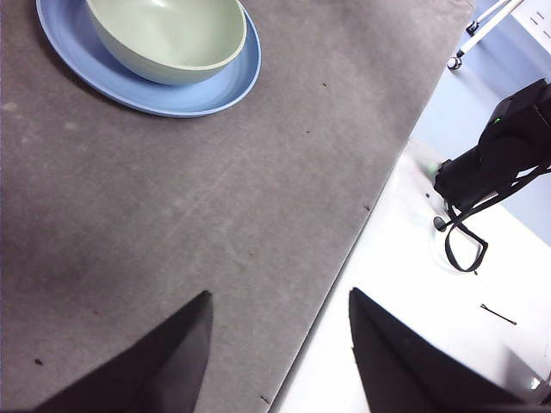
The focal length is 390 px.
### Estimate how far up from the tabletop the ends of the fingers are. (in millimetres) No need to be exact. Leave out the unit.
199

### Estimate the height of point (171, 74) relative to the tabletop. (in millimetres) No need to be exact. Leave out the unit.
36

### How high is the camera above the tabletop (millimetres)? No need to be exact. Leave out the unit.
310

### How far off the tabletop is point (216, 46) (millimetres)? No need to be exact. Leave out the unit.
19

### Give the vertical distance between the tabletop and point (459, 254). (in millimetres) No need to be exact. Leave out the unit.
0

